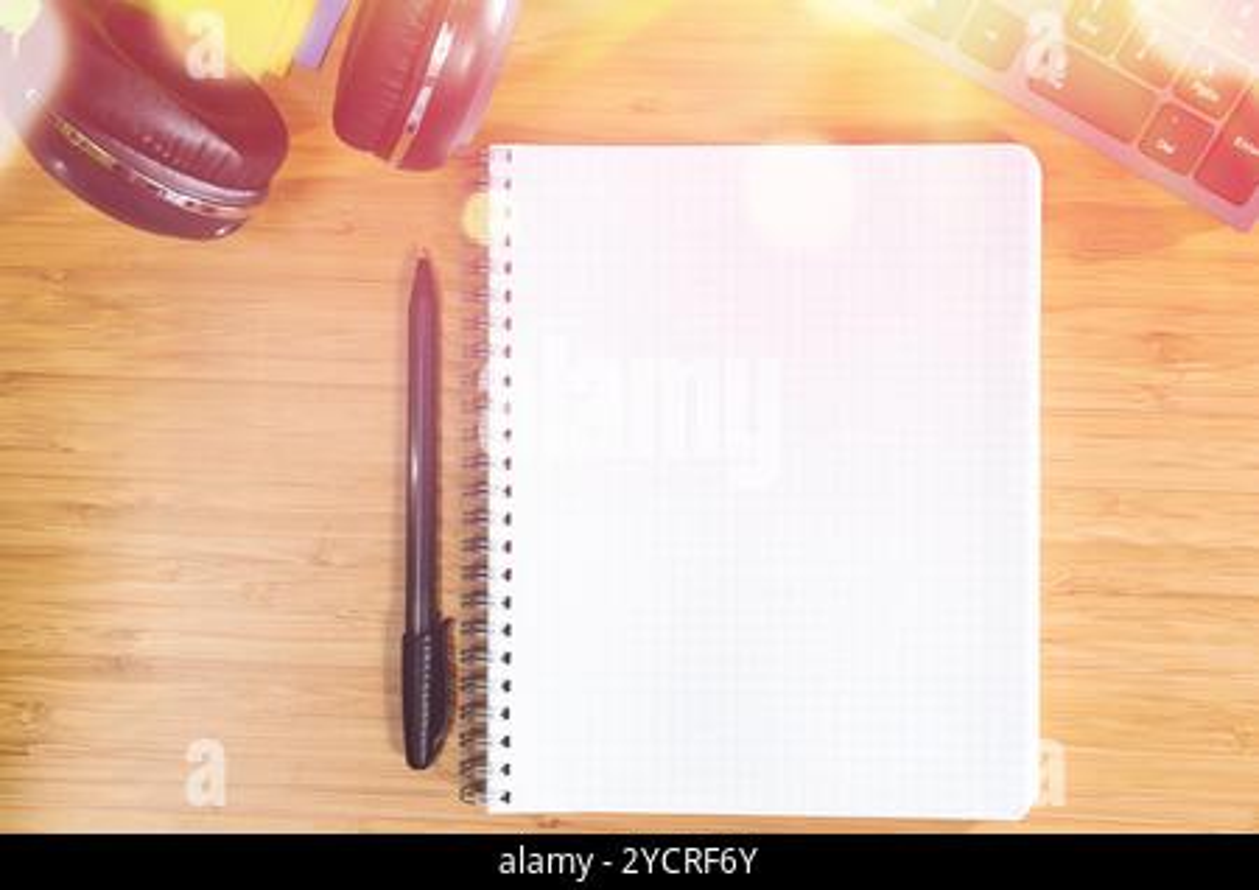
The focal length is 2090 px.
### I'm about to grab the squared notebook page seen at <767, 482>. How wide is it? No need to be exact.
164 millimeters

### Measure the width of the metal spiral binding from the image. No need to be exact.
14 millimeters

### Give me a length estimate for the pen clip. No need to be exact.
42 millimeters

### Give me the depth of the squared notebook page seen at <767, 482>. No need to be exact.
632 millimeters

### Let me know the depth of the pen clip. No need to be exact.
638 millimeters

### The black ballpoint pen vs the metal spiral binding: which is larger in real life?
The metal spiral binding

